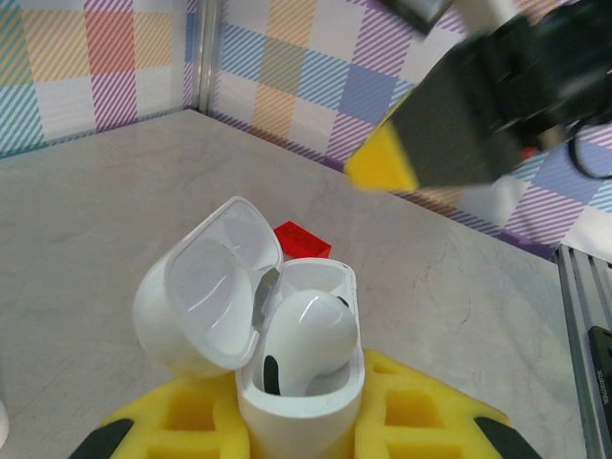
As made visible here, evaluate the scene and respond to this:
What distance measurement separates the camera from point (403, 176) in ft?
0.595

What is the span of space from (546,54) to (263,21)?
65.5cm

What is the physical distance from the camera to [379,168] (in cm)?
18.9

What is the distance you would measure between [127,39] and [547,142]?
646mm

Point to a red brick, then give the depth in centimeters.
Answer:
[303,239], 44.7 centimeters

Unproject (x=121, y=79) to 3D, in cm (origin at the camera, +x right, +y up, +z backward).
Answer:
(-30.6, 24.9, -63.3)

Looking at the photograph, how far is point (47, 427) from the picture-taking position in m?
0.248

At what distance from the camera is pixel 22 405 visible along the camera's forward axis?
0.255 meters

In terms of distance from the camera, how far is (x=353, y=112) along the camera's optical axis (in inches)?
28.03

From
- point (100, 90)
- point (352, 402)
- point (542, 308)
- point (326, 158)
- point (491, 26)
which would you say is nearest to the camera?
point (352, 402)

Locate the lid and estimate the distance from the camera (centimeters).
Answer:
[211,298], 6.8 centimeters

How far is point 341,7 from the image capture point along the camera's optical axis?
2.119ft

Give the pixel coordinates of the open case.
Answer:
(339,289)

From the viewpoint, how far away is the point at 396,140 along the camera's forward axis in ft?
0.584

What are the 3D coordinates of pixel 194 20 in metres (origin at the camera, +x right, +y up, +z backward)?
(-0.212, 0.397, -0.727)

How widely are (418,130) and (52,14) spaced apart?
21.74 inches

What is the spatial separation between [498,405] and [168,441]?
1.213 ft

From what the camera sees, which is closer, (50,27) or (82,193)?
(82,193)

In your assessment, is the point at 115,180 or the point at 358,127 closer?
the point at 115,180

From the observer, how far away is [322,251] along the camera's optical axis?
1.438 ft
